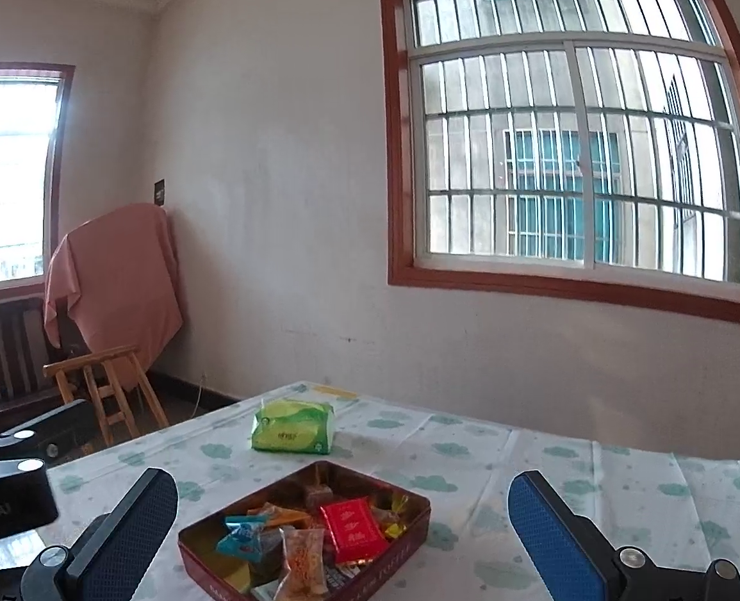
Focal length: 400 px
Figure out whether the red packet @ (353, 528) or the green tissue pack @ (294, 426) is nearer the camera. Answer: Of the green tissue pack @ (294, 426) and the red packet @ (353, 528), the one in front from the camera's view is the red packet.
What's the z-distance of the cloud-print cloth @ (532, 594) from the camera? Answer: In camera coordinates, the cloud-print cloth @ (532, 594) has a depth of 29 centimeters.
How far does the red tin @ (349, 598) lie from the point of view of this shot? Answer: The red tin @ (349, 598) sits 27 centimeters from the camera.
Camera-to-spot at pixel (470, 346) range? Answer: From where the picture was taken, the spot at pixel (470, 346) is about 142 centimeters away.
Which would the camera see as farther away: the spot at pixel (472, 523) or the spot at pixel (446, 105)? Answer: Of the spot at pixel (472, 523) and the spot at pixel (446, 105), the more distant from the viewpoint is the spot at pixel (446, 105).
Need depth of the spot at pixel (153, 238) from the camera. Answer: In this image, the depth of the spot at pixel (153, 238) is roughly 228 centimeters.
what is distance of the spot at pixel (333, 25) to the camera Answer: The spot at pixel (333, 25) is at a depth of 167 centimeters.
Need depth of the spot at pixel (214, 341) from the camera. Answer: The camera sees the spot at pixel (214, 341) at a depth of 224 centimeters.
